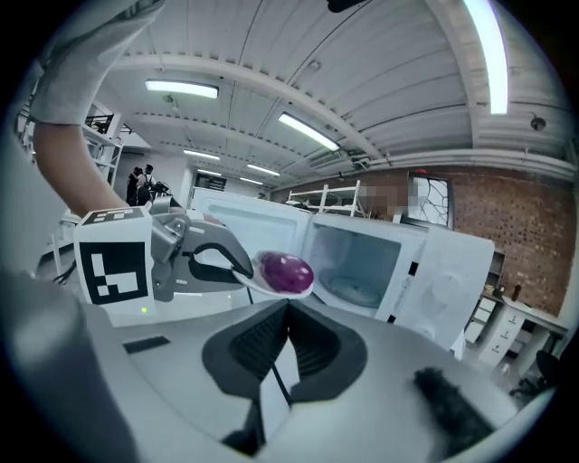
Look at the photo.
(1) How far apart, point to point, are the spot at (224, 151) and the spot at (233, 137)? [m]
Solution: 1.16
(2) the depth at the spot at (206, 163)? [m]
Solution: 4.21
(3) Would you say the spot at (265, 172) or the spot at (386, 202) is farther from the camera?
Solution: spot at (265, 172)
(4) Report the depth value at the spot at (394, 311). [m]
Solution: 0.18
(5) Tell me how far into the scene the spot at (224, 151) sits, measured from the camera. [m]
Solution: 3.72
